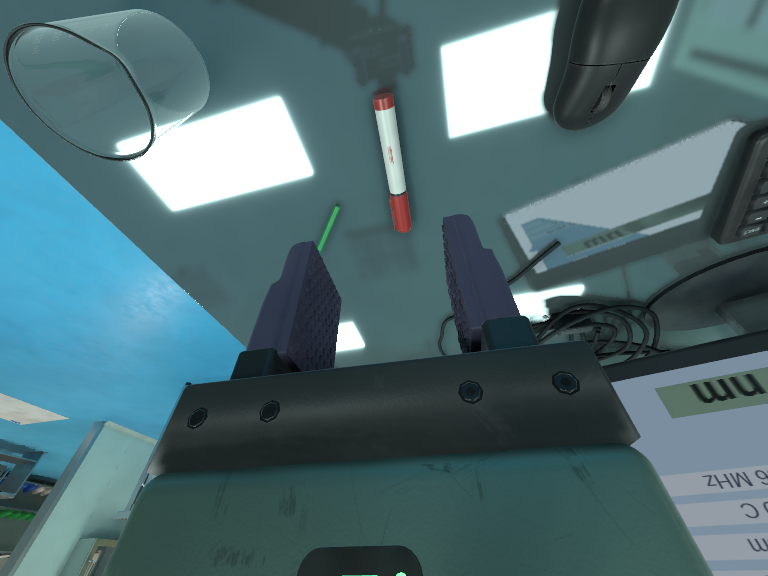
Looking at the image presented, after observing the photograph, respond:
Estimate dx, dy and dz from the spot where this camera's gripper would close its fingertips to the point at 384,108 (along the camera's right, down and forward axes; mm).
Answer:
(0, -139, 120)

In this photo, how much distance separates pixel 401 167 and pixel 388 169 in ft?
0.042

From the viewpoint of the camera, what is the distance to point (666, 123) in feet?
0.908

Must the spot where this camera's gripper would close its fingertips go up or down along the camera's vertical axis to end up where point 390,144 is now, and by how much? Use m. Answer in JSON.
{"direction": "up", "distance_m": 0.119}

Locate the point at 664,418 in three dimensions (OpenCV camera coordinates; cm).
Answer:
(34.1, 15.9, 36.7)

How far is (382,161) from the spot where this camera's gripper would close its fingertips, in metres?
0.205

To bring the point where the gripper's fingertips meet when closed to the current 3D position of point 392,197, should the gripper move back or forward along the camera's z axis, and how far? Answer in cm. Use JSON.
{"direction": "forward", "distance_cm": 18.1}

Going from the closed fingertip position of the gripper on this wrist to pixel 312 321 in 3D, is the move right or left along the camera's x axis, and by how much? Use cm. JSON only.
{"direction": "left", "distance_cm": 2.6}

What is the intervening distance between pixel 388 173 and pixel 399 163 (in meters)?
0.014

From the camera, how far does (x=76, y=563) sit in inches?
96.49

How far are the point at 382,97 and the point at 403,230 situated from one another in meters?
0.131

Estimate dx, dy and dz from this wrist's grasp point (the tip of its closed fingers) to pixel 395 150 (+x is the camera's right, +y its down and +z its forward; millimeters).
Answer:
(10, -116, 146)

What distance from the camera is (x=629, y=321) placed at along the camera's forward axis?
1.622 ft

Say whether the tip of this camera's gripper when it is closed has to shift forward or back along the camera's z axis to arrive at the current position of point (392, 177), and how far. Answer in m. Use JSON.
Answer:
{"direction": "forward", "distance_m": 0.164}

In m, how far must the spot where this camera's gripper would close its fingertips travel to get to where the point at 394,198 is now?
0.198

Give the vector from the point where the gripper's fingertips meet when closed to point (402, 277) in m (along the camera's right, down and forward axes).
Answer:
(0.025, -0.004, 0.286)

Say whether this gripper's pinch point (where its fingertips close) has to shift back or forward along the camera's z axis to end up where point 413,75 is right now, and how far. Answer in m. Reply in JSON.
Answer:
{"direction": "forward", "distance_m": 0.118}

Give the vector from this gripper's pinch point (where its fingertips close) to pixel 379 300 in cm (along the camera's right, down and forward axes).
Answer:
(-0.7, 2.9, 32.1)

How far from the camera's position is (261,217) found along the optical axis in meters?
0.346

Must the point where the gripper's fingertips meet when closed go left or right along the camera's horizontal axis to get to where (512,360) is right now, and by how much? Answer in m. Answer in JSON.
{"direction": "right", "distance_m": 0.026}
